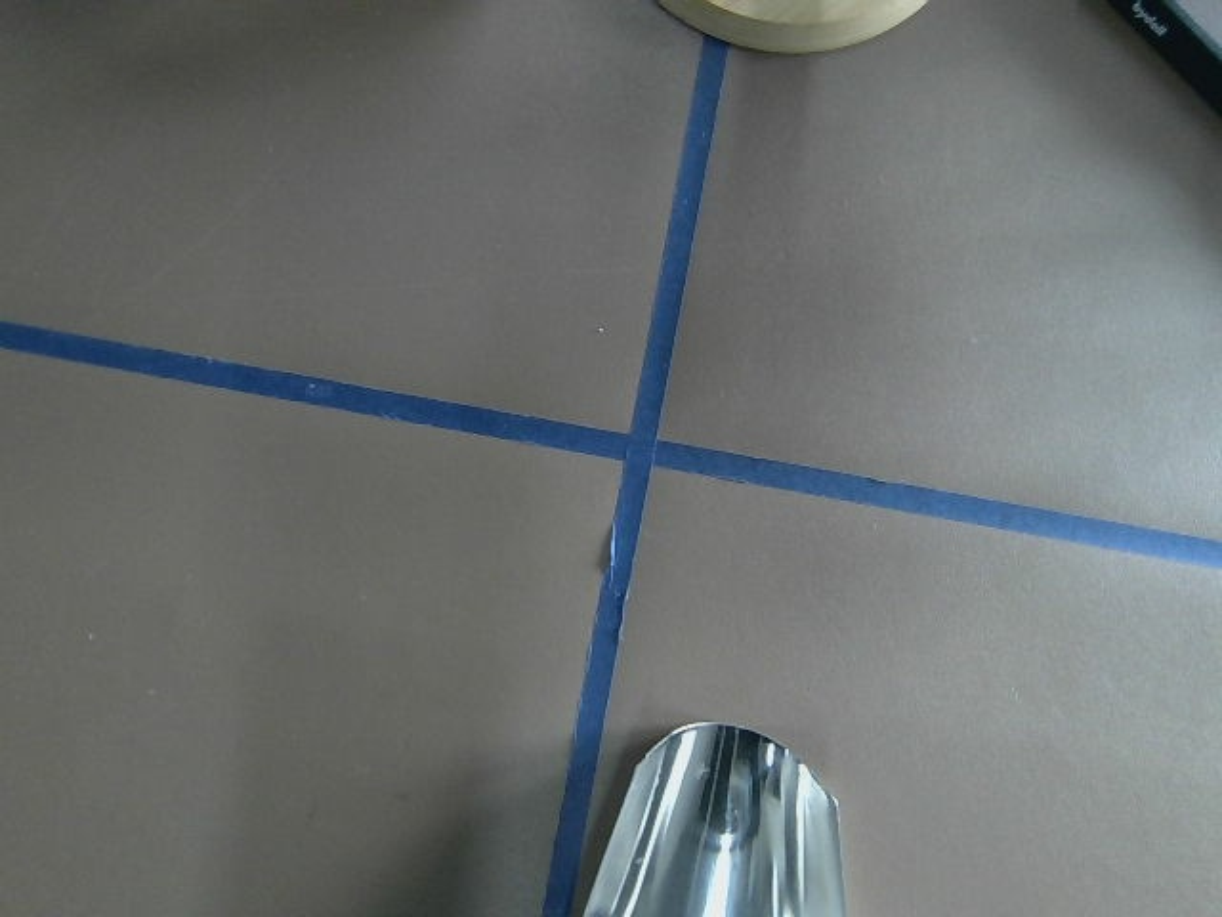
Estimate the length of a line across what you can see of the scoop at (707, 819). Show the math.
Physical span ≈ 7.8 cm
Endpoints: (615, 819), (837, 819)
Span in the image = 837 - 615 = 222 px
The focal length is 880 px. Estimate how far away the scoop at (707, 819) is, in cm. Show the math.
Depth = focal length × physical span / span in the image = 880 × 7.8 / 222 = 30.9 cm
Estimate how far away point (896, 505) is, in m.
0.324
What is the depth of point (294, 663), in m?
0.317
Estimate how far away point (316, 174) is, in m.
0.326
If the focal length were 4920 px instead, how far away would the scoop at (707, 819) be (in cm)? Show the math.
Depth = focal length × physical span / span in the image = 4920 × 7.8 / 222 = 172.9 cm
